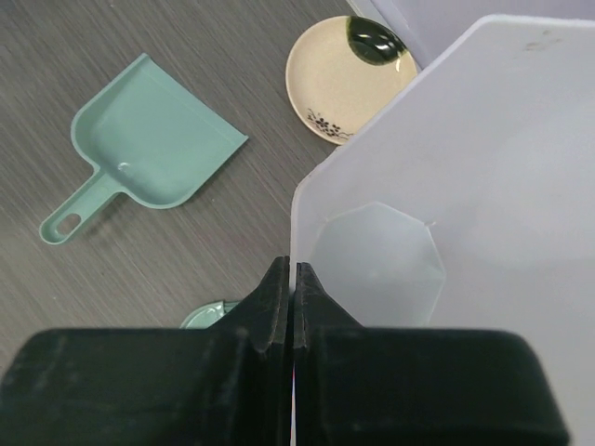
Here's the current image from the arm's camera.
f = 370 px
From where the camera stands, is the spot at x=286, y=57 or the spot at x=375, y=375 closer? spot at x=375, y=375
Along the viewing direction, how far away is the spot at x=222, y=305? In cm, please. 37.7
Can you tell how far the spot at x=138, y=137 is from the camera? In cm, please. 38.4
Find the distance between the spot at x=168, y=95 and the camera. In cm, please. 39.2
